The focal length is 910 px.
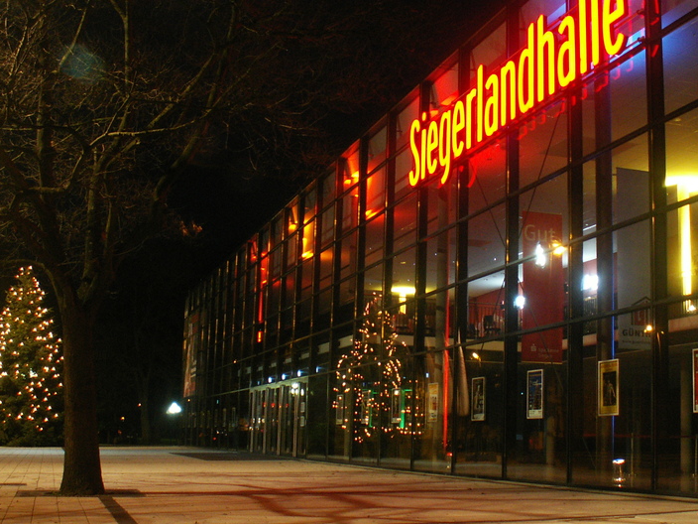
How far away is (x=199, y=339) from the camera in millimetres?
53278

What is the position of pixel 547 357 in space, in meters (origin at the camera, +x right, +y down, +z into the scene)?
(3.87, 1.87, 17.52)

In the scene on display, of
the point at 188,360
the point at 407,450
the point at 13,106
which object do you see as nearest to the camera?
the point at 13,106

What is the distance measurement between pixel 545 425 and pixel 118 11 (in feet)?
35.0

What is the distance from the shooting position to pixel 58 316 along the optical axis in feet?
184

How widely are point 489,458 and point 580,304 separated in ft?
14.5

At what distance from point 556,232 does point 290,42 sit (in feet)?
22.7

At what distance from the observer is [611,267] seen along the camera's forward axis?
643 inches

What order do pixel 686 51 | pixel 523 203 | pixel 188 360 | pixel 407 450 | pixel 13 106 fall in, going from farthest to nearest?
pixel 188 360 → pixel 407 450 → pixel 523 203 → pixel 686 51 → pixel 13 106

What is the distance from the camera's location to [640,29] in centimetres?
1552

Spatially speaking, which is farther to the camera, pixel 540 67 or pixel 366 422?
pixel 366 422

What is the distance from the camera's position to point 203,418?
49203 mm

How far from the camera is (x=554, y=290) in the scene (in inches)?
695

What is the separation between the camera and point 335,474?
20.7 meters

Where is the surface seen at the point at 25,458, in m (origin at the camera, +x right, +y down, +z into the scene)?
(-10.20, 6.18, 29.19)

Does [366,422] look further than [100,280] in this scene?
Yes

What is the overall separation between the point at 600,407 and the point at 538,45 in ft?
22.8

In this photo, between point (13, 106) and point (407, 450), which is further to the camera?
point (407, 450)

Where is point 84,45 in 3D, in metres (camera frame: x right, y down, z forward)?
(-4.30, -3.54, 15.04)

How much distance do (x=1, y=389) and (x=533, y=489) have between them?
3547cm

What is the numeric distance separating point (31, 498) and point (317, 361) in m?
17.6

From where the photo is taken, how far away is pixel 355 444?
88.4ft

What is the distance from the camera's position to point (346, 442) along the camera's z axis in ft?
90.6
